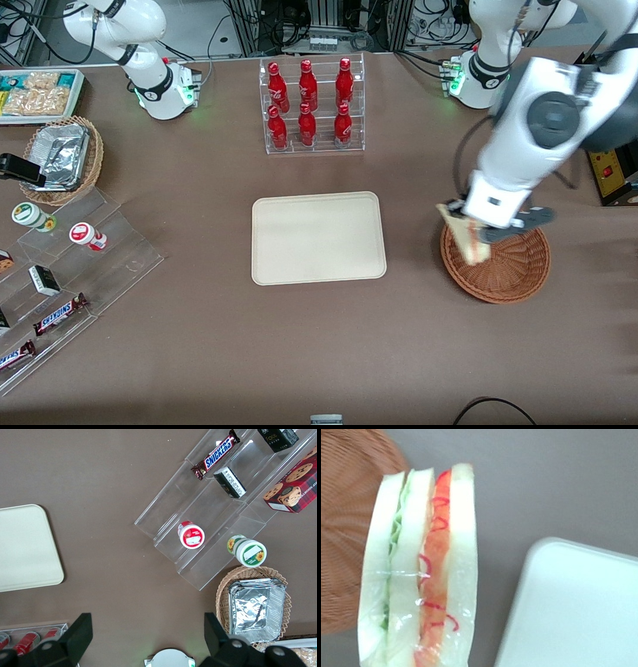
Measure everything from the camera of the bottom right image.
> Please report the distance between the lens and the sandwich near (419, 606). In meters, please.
about 0.129 meters
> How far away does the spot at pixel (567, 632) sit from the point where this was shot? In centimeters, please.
about 48.5 centimeters
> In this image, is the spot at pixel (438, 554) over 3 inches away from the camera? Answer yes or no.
yes
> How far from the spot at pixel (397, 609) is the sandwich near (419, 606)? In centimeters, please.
about 0.8 centimeters
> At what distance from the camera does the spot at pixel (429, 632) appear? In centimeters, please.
about 12.4 centimeters
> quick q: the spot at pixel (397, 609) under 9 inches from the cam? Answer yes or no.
yes
